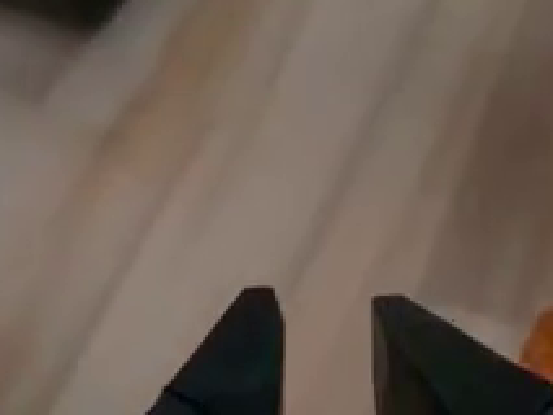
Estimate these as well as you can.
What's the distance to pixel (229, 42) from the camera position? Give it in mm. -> It's about 237 mm away.
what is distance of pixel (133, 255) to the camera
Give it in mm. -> About 207 mm from the camera.
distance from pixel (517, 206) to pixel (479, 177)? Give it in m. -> roughly 0.012 m
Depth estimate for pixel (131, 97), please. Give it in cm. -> 23.2 cm.
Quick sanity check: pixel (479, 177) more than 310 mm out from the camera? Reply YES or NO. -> NO.
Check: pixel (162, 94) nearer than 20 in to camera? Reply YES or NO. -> YES.
